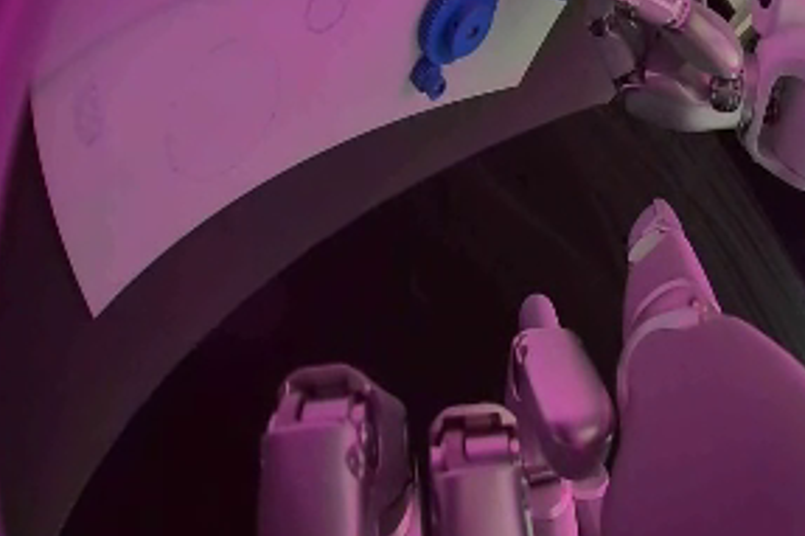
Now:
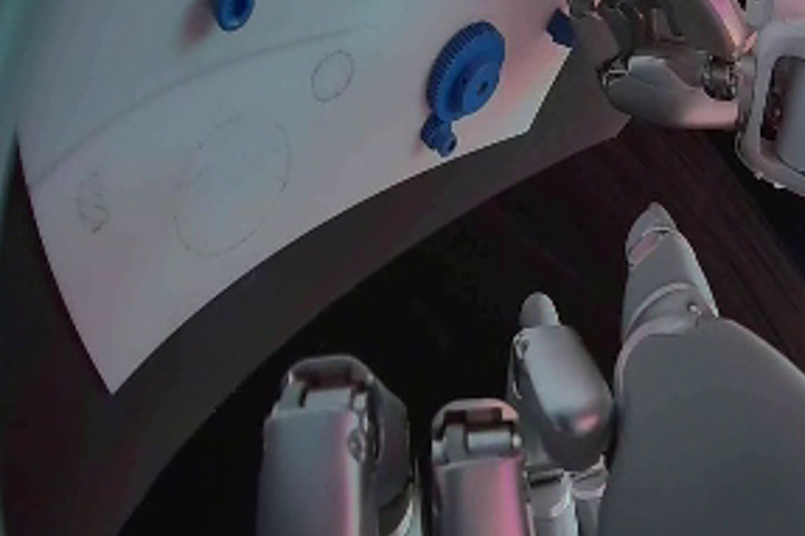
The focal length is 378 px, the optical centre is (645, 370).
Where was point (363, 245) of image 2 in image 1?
[348, 185]
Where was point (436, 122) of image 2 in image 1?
[426, 64]
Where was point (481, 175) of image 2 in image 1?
[469, 125]
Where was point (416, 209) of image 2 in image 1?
[403, 153]
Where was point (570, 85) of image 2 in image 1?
[562, 40]
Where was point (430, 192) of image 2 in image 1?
[418, 136]
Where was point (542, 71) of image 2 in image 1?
[535, 23]
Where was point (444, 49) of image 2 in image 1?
out of view
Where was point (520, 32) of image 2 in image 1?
out of view
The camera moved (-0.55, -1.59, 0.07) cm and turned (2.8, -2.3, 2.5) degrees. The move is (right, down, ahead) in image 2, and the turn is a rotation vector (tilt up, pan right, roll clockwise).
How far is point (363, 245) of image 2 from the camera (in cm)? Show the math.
In image 1: (348, 185)
Lens distortion: too large to triangulate
Estimated depth: about 25.0 cm
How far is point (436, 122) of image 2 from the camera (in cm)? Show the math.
In image 1: (426, 64)
Lens distortion: too large to triangulate
Estimated depth: about 21.5 cm
